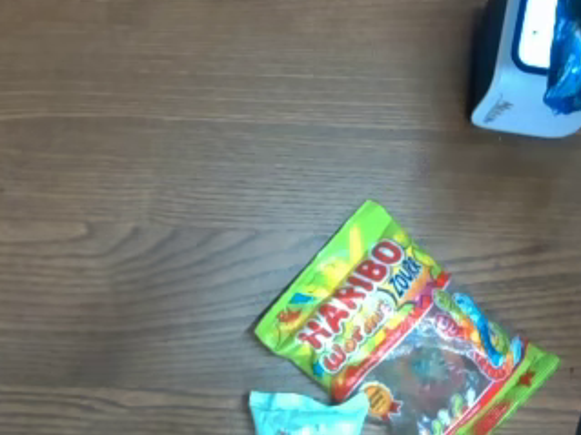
Need the closer of the point at <28, 164> and the point at <565, 8> to the camera.
=> point at <565, 8>
Could you estimate how far the point at <334, 126> is from the camera? Answer in inches.
=> 19.4
Let me know the depth of the point at <394, 383>. Answer in inches.
=> 17.6
Depth estimate for the point at <66, 392>, please. Answer in inches.
=> 16.7
I'm wondering how far the point at <334, 126> is from the point at <66, 392>. Answer in inches.
=> 11.6
What's the depth of the point at <489, 193> in this frame? Answer in inches.
=> 19.5
distance camera the point at <421, 226>
Answer in inches.
=> 19.0
